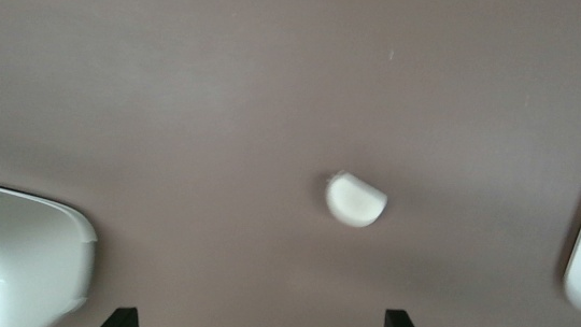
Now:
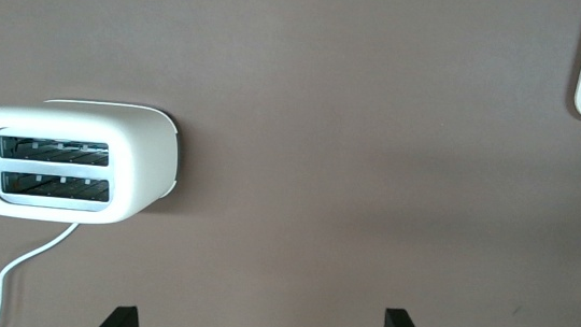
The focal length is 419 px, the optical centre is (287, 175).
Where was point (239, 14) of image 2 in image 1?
[189, 113]
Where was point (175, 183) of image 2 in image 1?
[83, 300]
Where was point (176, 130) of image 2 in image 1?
[91, 237]
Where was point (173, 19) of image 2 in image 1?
[109, 105]
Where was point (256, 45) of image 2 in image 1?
[204, 153]
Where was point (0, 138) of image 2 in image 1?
out of view
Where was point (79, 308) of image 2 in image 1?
out of view
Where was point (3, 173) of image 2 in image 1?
out of view
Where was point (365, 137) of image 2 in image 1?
[317, 281]
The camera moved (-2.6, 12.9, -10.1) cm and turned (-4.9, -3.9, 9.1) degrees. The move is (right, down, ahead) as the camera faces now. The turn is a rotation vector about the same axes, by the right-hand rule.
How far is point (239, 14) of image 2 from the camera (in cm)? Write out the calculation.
In image 1: (189, 113)
Lens distortion: small
Without the rotation = (189, 113) rotated by (4.9, 3.9, -9.1) degrees = (206, 91)
Disparity in y = 91 - 14 = 77 px
Pixels from centre = 91 - 175 = -84 px
Depth = (focal length · move down - pixels from centre · move ahead) / disparity = (419 · 12.9 - (-84) · (-10.1)) / 77 = (5405.1 - 848.4) / 77 = 4556.7 / 77 = 59.2 cm
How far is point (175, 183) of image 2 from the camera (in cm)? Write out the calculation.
In image 1: (83, 300)
Lens distortion: small
Without the rotation = (83, 300) rotated by (4.9, 3.9, -9.1) degrees = (140, 286)
Disparity in y = 286 - 183 = 103 px
Pixels from centre = 286 - 175 = 111 px
Depth = (focal length · move down - pixels from centre · move ahead) / disparity = (419 · 12.9 - 111 · (-10.1)) / 103 = (5405.1 - (-1121.1)) / 103 = 6526.2 / 103 = 63.4 cm
